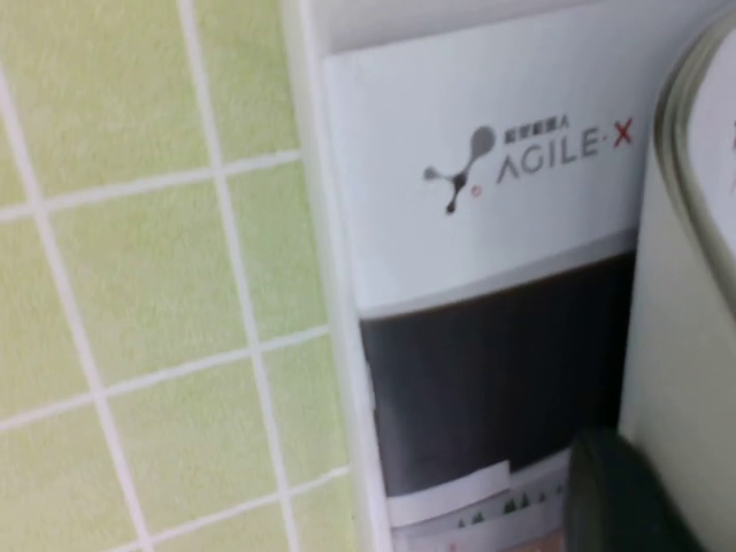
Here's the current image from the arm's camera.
- So which is further, point (734,451) or point (105,357)?
- Point (105,357).
- So which is further, point (675,530) or point (108,320)?
- Point (108,320).
- So which is further, point (194,291) or point (345,500)?
- Point (345,500).
- At what distance from the camera does point (215,53) appear?
- Around 17.0 centimetres.
- Measure point (734,451) to point (675,530), straight line.
- Around 2.9 centimetres.
- Distance from point (215,53) to point (194,291)?
- Around 6.3 centimetres.
